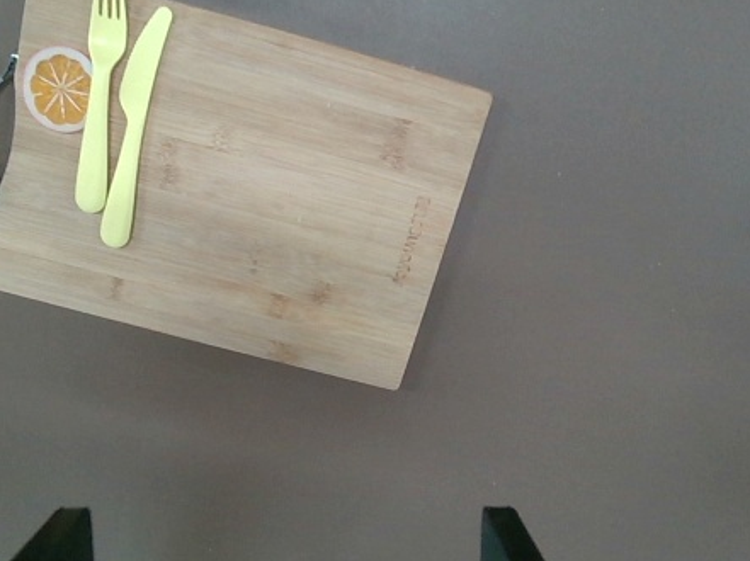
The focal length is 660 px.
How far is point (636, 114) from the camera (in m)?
0.479
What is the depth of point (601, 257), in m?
0.507
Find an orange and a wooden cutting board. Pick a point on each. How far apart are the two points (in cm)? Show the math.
Orange: at (58, 70), depth ≈ 45.4 cm
Wooden cutting board: at (303, 170), depth ≈ 47.6 cm
Difference across the image ≈ 18.1 cm
Depth difference = 47.6 - 45.4 = 2.2 cm
Total distance = √(difference across the image² + depth difference²) = √(18.1² + 2.2²) = 18.2 cm
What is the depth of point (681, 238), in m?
0.504
